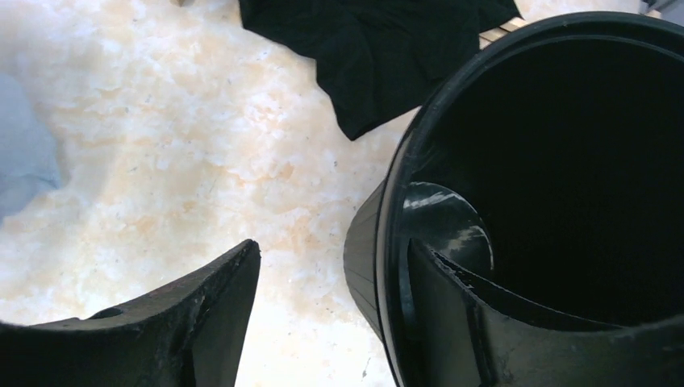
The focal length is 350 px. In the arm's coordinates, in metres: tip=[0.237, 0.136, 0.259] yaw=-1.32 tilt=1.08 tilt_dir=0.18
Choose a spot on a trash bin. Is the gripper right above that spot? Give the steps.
Trash bin: pixel (514, 245)
Spot straight below the gripper: (304, 260)
Error right in the picture ≈ 0.181 m
Error up in the picture ≈ 0.011 m
Picture right, in the arm's axes = (cos(yaw), sin(yaw)) = (cos(-1.32), sin(-1.32)) = (0.248, -0.969)
Picture up, in the arm's axes = (-sin(yaw), cos(yaw)) = (0.969, 0.248)
Move = error right × picture right + error up × picture up = 0.181 × (0.248, -0.969) + 0.011 × (0.969, 0.248) = (0.056, -0.173) m
New position = tip + move = (0.237, 0.136) + (0.056, -0.173) = (0.293, -0.037) m
Length of the move = √(0.056² + (-0.173)²) = 0.182 m
Lined up (within 0.02 m)? 0.182 ≥ 0.02, so no
